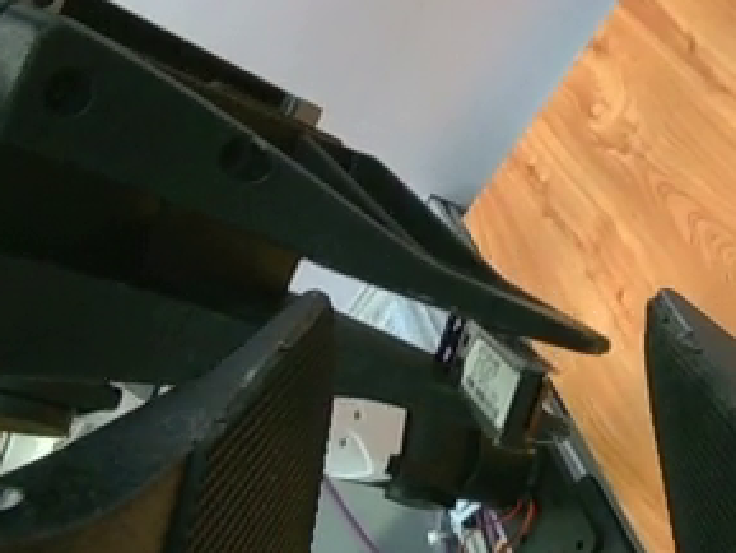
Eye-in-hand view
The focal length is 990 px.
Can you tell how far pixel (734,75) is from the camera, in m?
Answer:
Its depth is about 0.673 m.
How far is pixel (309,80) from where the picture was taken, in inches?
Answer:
Approximately 33.8 in.
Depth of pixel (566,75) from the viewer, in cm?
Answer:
Approximately 84.6 cm.
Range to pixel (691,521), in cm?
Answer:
Estimated at 10.6 cm.
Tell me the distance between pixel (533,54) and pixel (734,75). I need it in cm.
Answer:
Roughly 25.6 cm in a straight line.
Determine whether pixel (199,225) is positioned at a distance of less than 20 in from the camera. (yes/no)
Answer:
yes
